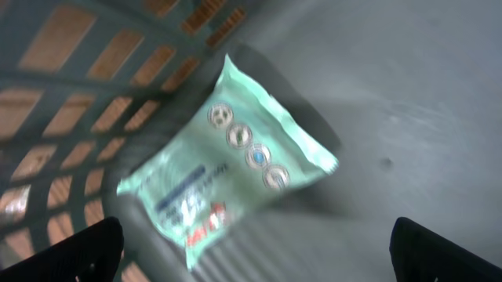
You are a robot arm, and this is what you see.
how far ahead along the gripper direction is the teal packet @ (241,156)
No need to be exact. Approx. 2 inches.
